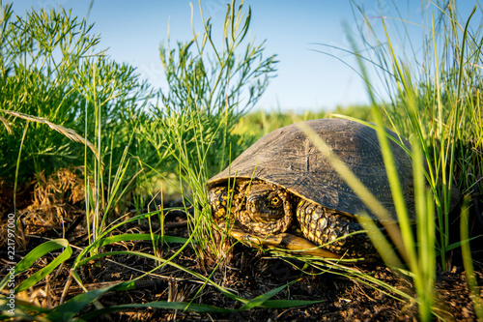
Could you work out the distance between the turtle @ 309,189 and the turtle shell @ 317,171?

2 cm

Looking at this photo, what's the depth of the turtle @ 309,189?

21 cm

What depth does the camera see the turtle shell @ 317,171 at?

22 cm

